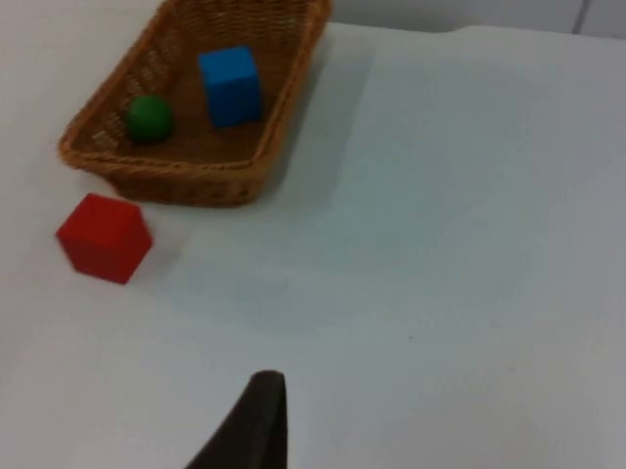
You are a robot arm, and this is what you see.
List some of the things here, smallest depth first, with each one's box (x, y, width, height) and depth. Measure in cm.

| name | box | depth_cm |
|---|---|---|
| red cube | [57, 193, 95, 91] | 45.9 |
| brown wicker basket | [59, 0, 272, 206] | 48.1 |
| blue cube | [199, 47, 62, 80] | 55.2 |
| green ball | [126, 95, 48, 49] | 55.5 |

